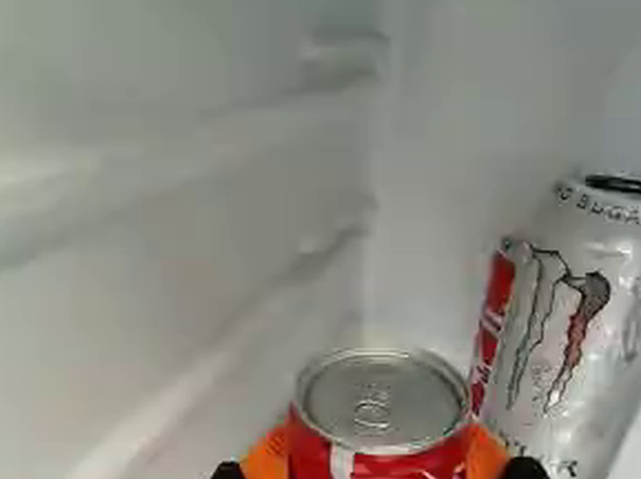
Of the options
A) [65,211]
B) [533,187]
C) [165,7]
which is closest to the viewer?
[65,211]

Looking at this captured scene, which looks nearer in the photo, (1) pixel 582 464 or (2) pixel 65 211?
(2) pixel 65 211

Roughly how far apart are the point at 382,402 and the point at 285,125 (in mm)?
125

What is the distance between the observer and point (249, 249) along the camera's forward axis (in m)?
0.219

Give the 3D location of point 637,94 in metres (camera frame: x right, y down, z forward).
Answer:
(0.159, -0.072, 0.268)

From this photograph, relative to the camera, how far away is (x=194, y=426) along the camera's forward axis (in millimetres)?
196

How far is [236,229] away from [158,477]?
0.094 m

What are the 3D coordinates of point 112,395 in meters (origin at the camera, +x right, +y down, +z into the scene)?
(-0.061, 0.047, 0.156)

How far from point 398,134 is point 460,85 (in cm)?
4.3

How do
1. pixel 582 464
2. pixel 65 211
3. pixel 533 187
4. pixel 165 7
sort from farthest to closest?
pixel 533 187
pixel 582 464
pixel 165 7
pixel 65 211

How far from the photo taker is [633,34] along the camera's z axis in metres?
0.264

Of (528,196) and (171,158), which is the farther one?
(528,196)

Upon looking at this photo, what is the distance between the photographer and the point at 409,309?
1.139 feet

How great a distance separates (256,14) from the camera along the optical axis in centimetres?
19.9

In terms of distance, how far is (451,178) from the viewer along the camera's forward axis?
12.45 inches

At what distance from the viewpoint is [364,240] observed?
33.9cm

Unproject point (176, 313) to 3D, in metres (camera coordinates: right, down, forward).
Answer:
(-0.048, 0.026, 0.180)

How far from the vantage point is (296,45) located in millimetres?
227

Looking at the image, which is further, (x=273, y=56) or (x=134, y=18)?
(x=273, y=56)

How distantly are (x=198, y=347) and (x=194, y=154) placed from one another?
0.067 metres

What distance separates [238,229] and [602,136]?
0.198 m

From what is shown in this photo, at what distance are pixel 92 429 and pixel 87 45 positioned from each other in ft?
0.323

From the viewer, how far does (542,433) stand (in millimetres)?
206
